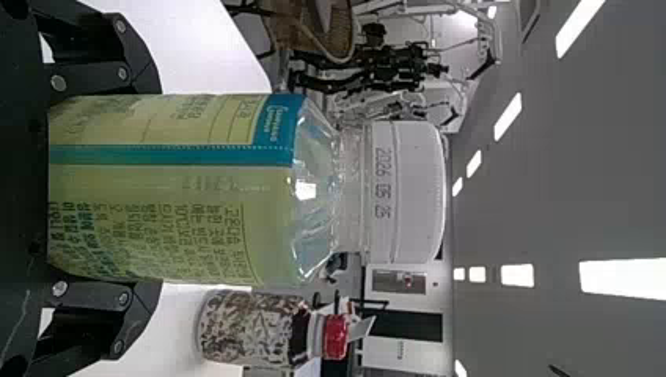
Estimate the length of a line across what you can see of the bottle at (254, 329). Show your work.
Real size ≈ 13.5 cm
Edges: (198, 325), (347, 337)
Size in the image = √((347 − 198)² + (337 − 325)²) = 149 px
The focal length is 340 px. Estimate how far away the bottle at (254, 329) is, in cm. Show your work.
Distance = focal length × real size ÷ size in the image = 340 × 13.5 ÷ 149 = 30.8 cm
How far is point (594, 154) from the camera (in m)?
3.046
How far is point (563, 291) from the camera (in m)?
3.510
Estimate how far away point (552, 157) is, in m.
3.884
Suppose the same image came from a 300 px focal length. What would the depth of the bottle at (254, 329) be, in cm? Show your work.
Distance = focal length × real size ÷ size in the image = 300 × 13.5 ÷ 149 = 27.2 cm
